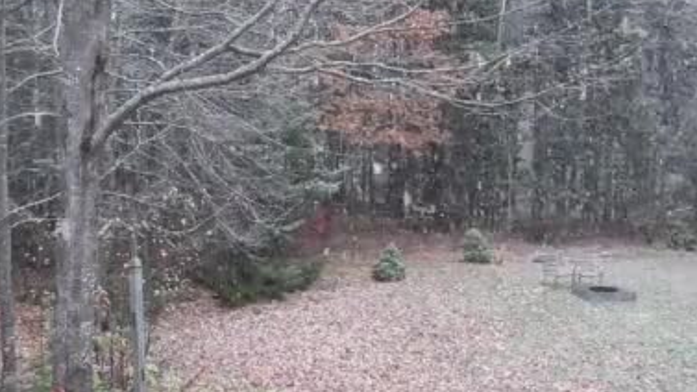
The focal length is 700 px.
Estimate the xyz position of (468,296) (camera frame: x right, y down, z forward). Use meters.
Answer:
(2.13, 1.80, 12.55)

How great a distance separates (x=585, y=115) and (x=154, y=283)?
14607 mm

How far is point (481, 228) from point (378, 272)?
6827 millimetres

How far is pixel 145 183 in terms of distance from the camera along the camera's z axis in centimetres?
1020

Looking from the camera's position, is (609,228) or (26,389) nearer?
(26,389)

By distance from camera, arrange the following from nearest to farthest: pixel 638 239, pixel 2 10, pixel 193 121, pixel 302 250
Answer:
pixel 2 10 → pixel 193 121 → pixel 302 250 → pixel 638 239

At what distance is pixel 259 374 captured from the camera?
8063mm

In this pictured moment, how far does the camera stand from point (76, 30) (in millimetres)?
3550

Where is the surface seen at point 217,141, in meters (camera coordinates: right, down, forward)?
(-1.42, -0.59, 7.47)

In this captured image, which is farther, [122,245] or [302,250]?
[302,250]

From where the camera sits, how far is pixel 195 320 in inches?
428

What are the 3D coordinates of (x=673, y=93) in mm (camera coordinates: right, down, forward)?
(9925, -3129, 21944)

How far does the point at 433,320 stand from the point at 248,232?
125 inches

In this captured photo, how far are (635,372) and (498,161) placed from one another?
12.1m

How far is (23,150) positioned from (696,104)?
1872cm

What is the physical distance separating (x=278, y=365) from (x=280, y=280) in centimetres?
388

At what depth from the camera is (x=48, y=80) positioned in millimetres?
10157

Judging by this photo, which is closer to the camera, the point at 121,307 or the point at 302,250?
the point at 121,307

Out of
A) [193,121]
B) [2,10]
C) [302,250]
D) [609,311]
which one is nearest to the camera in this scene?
[2,10]

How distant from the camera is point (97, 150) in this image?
3.52 m

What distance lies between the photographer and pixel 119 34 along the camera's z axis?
5.58 metres

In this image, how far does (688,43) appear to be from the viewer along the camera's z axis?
2212 centimetres

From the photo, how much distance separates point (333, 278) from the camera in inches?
562
